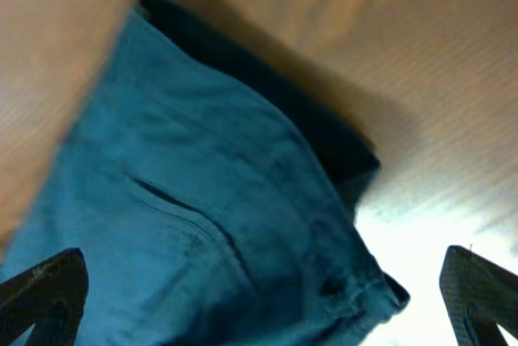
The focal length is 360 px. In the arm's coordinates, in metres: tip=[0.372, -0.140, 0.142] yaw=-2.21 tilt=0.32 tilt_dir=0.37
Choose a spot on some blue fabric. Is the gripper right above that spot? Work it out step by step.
Blue fabric: pixel (189, 195)
Going straight down, the gripper lands at: (325, 138)
Error right in the picture ≈ -0.098 m
Error up in the picture ≈ -0.049 m
Picture right, in the arm's axes = (cos(yaw), sin(yaw)) = (cos(-2.21), sin(-2.21)) = (-0.597, -0.803)
Picture up, in the arm's axes = (-sin(yaw), cos(yaw)) = (0.803, -0.597)
Move = error right * picture right + error up * picture up = -0.098 * (-0.597, -0.803) + (-0.049) * (0.803, -0.597) = (0.019, 0.108) m
Target = tip + move = (0.372, -0.140) + (0.019, 0.108) = (0.391, -0.032) m
Length of the move = sqrt(0.019^2 + 0.108^2) = 0.110 m
Lined up (within 0.02 m)? 0.110 >= 0.02, so no
